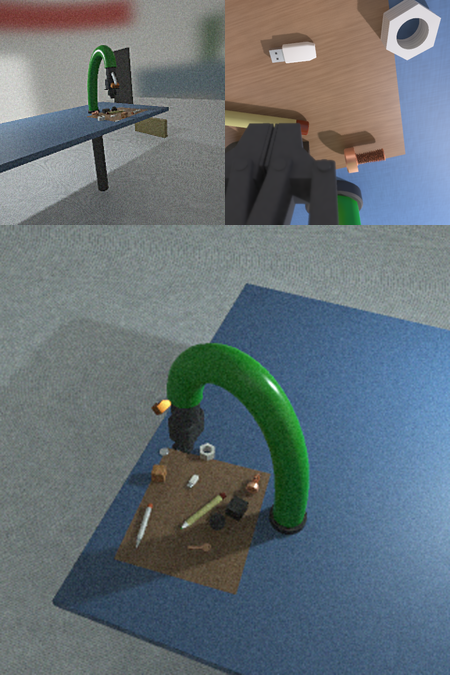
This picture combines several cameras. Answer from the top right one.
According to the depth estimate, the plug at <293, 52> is 7.7 inches from the camera.
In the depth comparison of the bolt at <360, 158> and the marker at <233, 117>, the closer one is the marker.
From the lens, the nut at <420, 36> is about 7.6 inches away.
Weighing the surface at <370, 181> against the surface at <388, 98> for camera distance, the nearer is the surface at <388, 98>.
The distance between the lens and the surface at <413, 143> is 11.7 inches.
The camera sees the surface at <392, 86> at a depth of 9.3 inches.
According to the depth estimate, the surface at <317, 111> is 9.8 inches from the camera.
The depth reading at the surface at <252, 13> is 7.0 inches.
